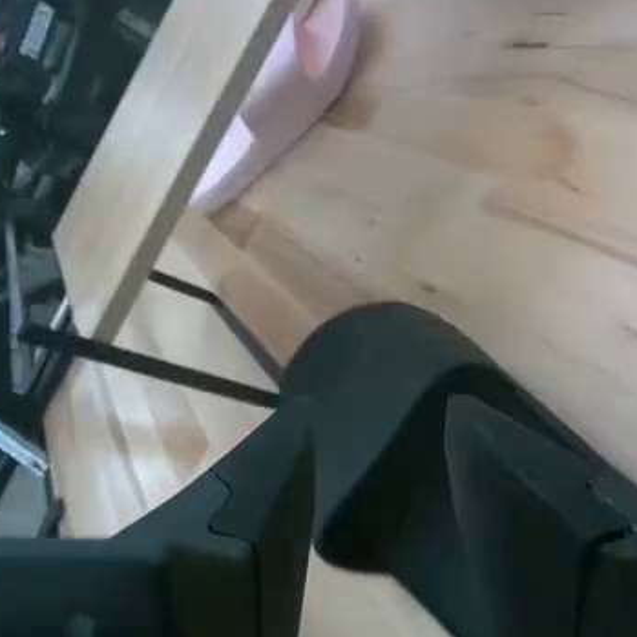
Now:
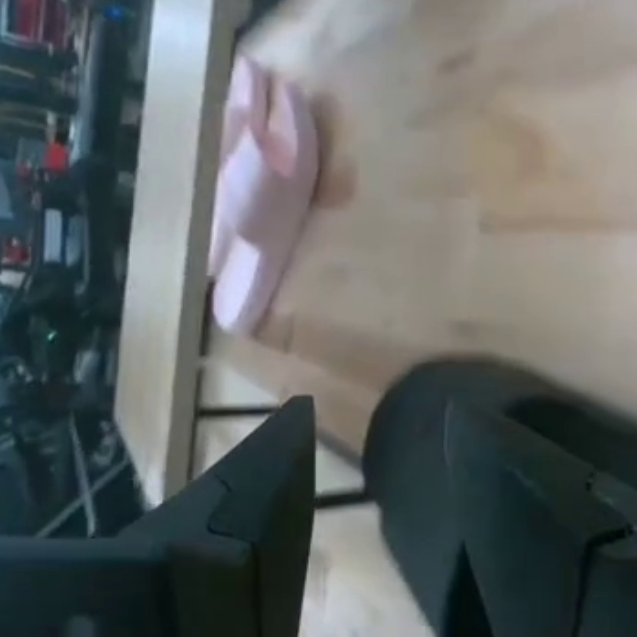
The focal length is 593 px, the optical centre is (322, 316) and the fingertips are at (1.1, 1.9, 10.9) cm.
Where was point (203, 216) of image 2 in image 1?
[236, 90]
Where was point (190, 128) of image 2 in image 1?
out of view
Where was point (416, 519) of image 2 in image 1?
[333, 437]
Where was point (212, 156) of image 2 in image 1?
[272, 30]
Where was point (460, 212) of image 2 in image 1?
[467, 184]
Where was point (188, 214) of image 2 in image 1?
[223, 82]
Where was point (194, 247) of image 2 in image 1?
[214, 120]
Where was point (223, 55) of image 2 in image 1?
out of view
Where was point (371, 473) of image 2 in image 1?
[288, 387]
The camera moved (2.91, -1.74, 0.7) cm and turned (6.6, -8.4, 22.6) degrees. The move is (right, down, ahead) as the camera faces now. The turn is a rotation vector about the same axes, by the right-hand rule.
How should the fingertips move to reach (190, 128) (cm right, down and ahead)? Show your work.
In image 1: out of view, so can't triangulate
Estimated depth ~ 30.3 cm
Right of the camera = (x - centre x) * depth / focal length = (190 - 322) * 30.3 / 593 = -6.7 cm
Down from the camera = (y - centre y) * depth / focal length = (128 - 316) * 30.3 / 593 = -9.6 cm
From the fingertips = (right, down, depth) - fingertips = (-6.7, -9.6, 30.3) - (1.1, 1.9, 10.9) = (-7.8, -11.5, 19.4) cm
If I closed now, would that point be between the fingertips? no
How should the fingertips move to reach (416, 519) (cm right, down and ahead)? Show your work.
In image 1: (333, 437)
Lens distortion: small
Corrected for the turn = (333, 437) rotated by (-6.6, 8.4, -22.6) degrees = (482, 480)
Disparity in x = 482 - 416 = 66 px
Pixels from centre = 482 - 322 = 160 px
Depth = (focal length * move right - pixels from centre * move ahead) / disparity = (593 * 2.91 - 160 * 0.7) / 66 = (1725.63 - 112) / 66 = 1613.63 / 66 = 24.4 cm
Right of the camera = (x - centre x) * depth / focal length = (416 - 322) * 24.4 / 593 = 3.9 cm
Down from the camera = (y - centre y) * depth / focal length = (519 - 316) * 24.4 / 593 = 8.4 cm
From the fingertips = (right, down, depth) - fingertips = (3.9, 8.4, 24.4) - (1.1, 1.9, 10.9) = (2.8, 6.5, 13.5) cm
If I closed now, would that point be between the fingertips? no
